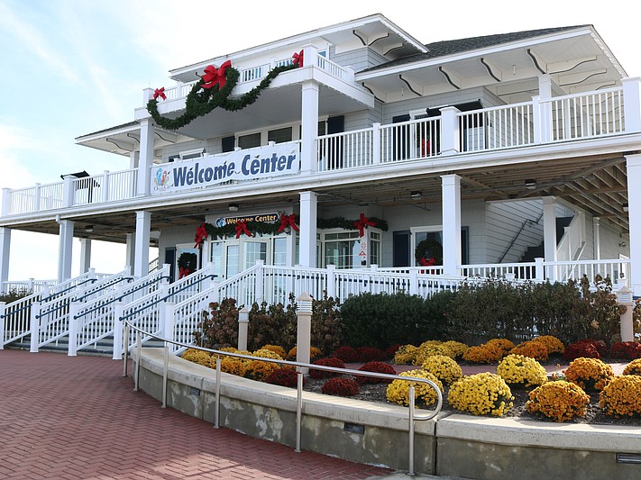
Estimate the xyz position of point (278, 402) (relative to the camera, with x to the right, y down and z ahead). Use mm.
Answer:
(-467, 1789, 7236)

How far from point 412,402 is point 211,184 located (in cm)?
1540

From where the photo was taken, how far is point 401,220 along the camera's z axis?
20840 mm

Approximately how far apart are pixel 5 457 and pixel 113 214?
754 inches

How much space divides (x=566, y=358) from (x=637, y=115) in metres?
6.43

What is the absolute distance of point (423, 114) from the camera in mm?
20538

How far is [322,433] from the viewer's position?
680 centimetres

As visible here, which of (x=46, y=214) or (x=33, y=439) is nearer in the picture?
(x=33, y=439)

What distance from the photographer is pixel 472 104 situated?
1934 centimetres

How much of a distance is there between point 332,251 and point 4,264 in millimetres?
14995

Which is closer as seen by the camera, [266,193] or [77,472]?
[77,472]

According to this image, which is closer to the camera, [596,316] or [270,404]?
[270,404]

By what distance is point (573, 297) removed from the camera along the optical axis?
11.4m

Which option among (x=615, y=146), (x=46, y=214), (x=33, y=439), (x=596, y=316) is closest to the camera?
(x=33, y=439)

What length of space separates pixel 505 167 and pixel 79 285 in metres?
13.1

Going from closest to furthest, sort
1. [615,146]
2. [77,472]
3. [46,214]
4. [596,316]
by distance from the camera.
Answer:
[77,472]
[596,316]
[615,146]
[46,214]

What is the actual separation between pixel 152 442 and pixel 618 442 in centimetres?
455

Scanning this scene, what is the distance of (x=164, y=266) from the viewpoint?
19663mm

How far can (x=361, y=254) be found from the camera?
801 inches

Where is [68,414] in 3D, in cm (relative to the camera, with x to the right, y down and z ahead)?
(-317, 220, 823)

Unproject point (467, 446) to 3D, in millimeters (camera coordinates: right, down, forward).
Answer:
(1330, 1870, 5971)

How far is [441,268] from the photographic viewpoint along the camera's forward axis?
615 inches

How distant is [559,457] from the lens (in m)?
5.71
